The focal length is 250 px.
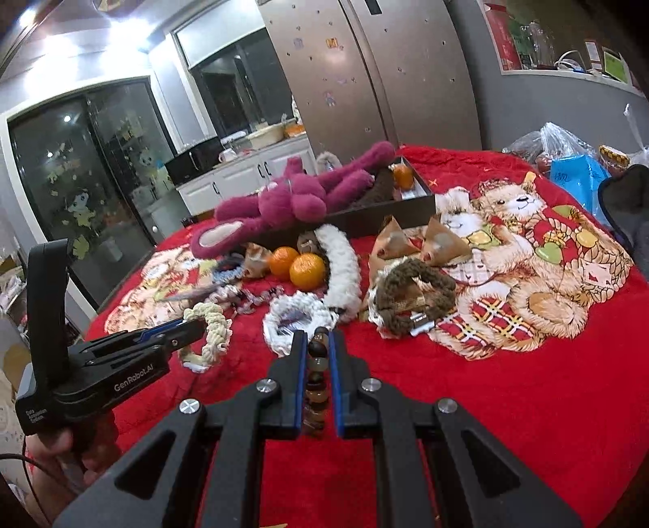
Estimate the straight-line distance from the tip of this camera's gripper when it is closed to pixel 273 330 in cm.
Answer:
9.4

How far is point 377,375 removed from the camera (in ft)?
0.544

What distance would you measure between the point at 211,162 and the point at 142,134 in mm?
844

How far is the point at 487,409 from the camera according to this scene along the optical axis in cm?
11.2

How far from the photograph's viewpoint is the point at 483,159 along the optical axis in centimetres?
39.5

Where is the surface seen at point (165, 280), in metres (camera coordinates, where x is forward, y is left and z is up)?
(0.420, 0.295, -0.018)

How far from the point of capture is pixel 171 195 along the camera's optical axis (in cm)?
198.1

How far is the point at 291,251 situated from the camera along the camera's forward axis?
11.38 inches

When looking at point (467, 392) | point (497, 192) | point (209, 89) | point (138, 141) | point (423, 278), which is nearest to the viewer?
point (467, 392)

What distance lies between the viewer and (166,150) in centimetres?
193.1

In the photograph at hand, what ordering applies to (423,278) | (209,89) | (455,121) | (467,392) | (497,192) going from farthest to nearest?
(209,89) > (455,121) > (497,192) > (423,278) > (467,392)

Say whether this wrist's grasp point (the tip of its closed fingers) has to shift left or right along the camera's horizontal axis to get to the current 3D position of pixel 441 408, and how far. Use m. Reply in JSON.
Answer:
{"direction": "right", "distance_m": 0.037}

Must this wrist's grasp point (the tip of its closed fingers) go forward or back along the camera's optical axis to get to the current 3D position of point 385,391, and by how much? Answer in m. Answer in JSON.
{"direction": "back", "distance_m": 0.055}

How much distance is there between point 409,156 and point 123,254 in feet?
6.513

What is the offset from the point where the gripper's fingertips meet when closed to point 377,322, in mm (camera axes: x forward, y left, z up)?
(41, -41, 0)

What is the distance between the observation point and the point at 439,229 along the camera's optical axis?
0.708 feet

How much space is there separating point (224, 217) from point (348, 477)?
344 millimetres

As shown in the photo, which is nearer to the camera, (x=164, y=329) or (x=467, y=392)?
(x=467, y=392)

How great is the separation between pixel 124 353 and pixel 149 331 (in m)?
0.055

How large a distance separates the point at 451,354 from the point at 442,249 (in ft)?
0.344

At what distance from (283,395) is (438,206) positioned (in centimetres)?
32.8

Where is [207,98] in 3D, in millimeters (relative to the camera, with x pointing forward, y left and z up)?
(1789, 1057, 1653)

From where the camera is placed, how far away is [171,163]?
175.7cm

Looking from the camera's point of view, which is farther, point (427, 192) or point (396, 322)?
point (427, 192)

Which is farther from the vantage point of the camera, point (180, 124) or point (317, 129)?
point (180, 124)

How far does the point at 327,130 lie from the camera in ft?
3.645

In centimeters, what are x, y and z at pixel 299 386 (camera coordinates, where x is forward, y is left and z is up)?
(8.0, 0.6, -4.0)
